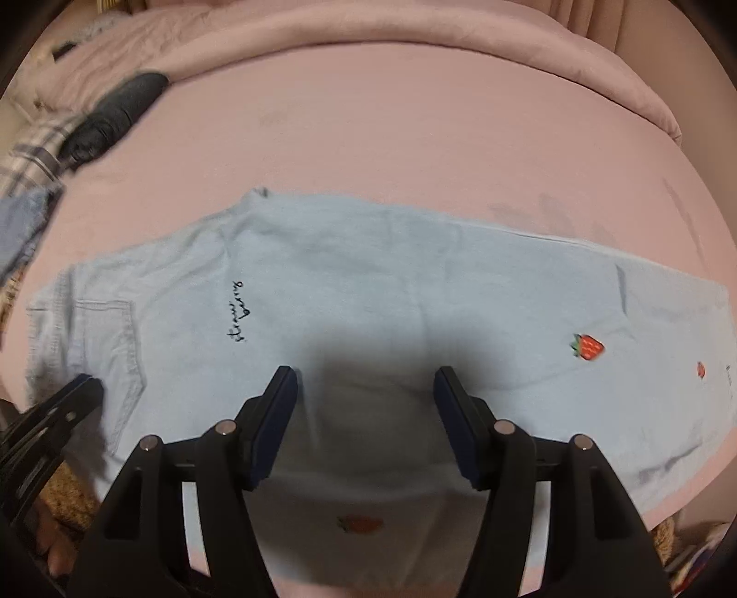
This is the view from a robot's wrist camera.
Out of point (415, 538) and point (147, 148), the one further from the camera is point (147, 148).
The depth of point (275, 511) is 9.4 cm.
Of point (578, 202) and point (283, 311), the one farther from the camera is point (578, 202).
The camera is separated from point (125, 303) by 13.0 cm.
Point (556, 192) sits 16.9 cm from the camera.
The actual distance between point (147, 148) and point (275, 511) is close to 40.8 cm.
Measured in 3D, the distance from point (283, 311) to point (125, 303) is 11.1 cm.
